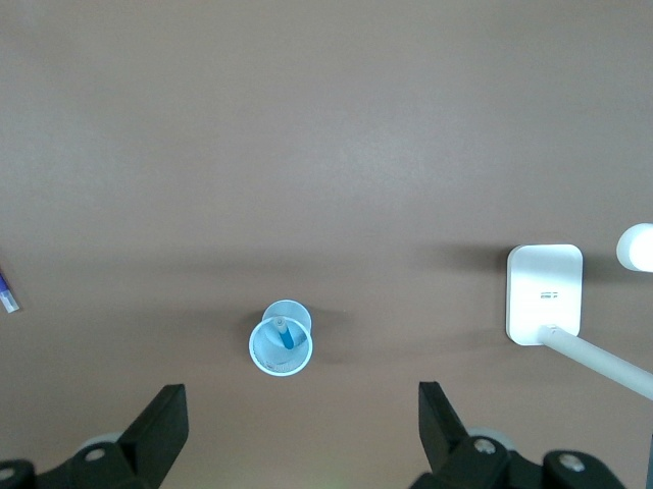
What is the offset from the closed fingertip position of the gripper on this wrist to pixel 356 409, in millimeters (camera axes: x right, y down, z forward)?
(58, 221, 513)

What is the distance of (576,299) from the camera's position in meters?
0.643

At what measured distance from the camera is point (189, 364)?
66.2cm

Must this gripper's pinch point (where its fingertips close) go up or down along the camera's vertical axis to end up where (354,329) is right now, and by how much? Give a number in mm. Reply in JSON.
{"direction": "down", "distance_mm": 80}

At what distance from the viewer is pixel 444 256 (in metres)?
0.648

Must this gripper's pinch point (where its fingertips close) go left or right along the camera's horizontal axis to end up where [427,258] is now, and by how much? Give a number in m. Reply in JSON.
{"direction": "right", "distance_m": 0.171}

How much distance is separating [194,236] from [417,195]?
1.202 feet

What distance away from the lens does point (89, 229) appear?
0.633m

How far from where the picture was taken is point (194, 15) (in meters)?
0.597

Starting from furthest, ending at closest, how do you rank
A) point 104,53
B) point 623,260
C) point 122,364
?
point 122,364 → point 104,53 → point 623,260

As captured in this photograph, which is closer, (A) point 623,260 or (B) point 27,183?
(A) point 623,260

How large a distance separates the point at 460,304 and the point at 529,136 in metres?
0.293

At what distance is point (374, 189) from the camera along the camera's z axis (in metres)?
0.633

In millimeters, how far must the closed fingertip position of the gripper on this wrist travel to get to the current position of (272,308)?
488

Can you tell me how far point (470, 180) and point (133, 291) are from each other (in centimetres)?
57.9

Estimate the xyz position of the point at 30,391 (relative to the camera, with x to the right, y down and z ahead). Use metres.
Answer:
(-0.506, 0.247, 0.663)

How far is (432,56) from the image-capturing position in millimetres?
610

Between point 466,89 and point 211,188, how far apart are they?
433 mm

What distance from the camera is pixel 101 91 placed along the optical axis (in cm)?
60.8

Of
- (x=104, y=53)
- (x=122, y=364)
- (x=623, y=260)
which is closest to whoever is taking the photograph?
(x=623, y=260)

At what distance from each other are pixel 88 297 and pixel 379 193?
50.7 centimetres

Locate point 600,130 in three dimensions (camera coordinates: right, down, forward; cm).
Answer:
(43.6, -18.5, 62.8)

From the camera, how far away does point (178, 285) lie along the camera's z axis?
25.43 inches

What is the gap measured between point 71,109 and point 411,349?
669 millimetres

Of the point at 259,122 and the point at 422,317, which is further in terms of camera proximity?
the point at 422,317

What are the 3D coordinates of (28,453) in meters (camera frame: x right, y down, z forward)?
(-0.518, 0.358, 0.675)

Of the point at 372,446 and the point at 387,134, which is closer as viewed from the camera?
the point at 387,134
